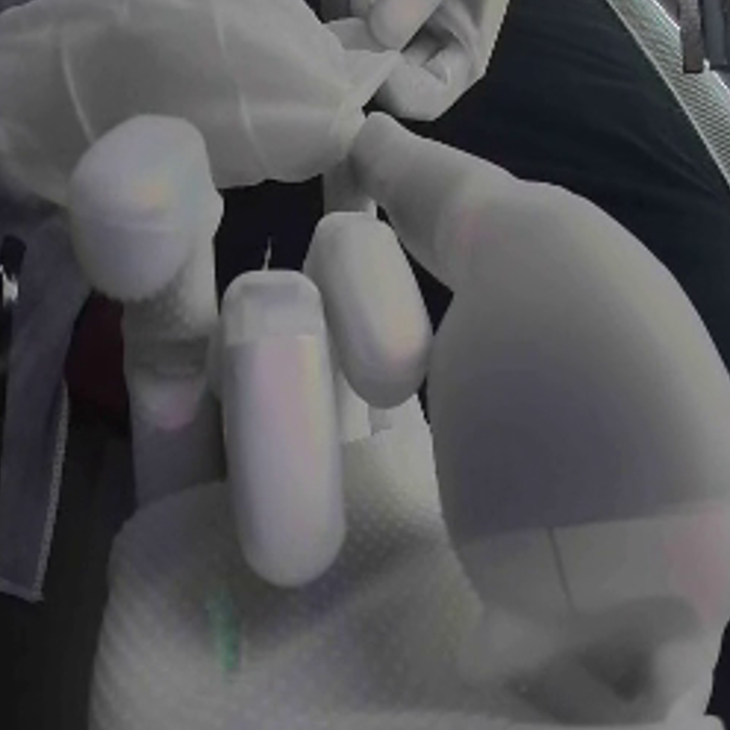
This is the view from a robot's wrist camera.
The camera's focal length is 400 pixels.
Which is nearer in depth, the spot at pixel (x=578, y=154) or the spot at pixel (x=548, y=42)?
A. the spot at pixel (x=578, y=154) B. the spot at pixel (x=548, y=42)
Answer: A
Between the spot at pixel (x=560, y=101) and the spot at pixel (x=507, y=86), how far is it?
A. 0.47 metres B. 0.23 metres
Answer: B
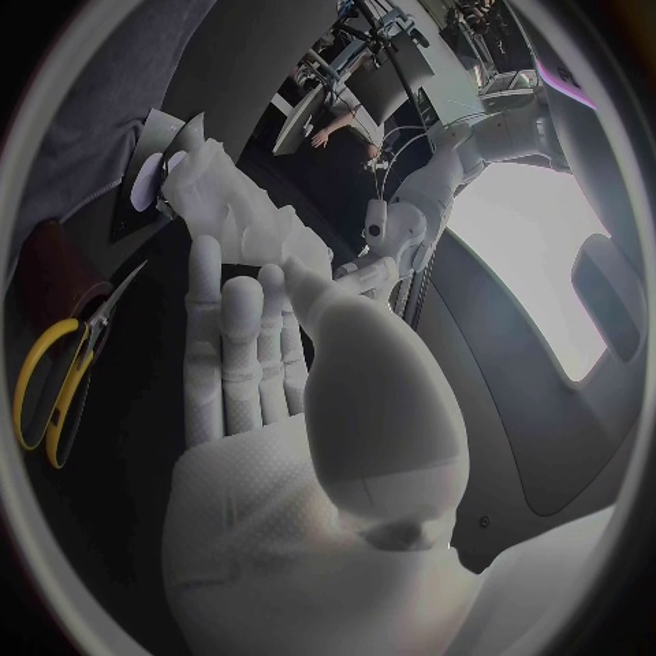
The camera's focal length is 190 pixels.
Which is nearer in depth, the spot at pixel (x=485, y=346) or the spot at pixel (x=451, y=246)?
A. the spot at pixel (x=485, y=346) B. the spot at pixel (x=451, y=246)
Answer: A
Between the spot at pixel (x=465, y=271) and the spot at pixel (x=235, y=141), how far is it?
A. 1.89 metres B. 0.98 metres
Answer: A
